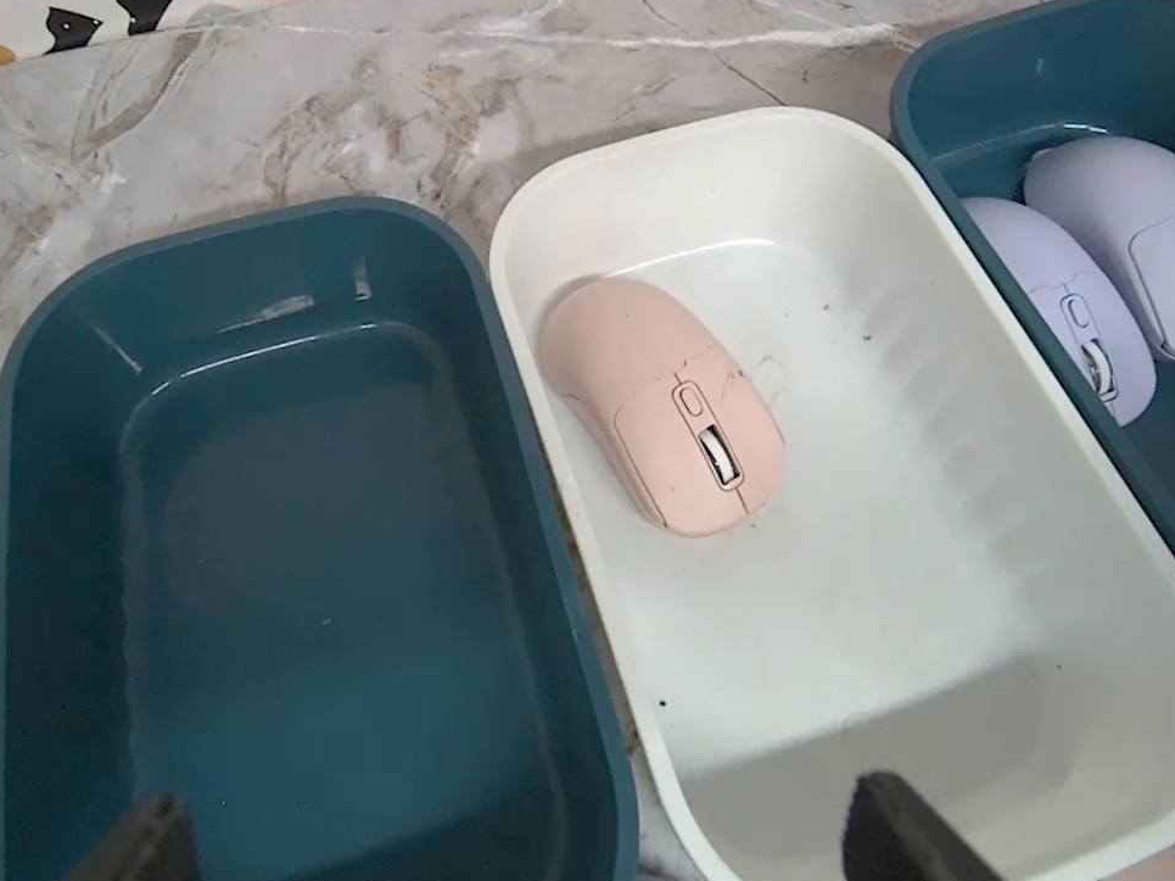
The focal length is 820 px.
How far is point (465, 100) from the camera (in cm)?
40.7
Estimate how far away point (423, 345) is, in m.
0.33
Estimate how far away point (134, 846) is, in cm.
8.4
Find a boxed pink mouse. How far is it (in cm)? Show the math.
Position in the image: (667, 407)
Opposite edges: (574, 283), (749, 516)
Size in the image = √((749 - 574)² + (516 - 283)²) = 291 px
Real size ≈ 10.6 cm
Depth = focal length · real size / size in the image = 820 · 10.6 / 291 = 29.9 cm
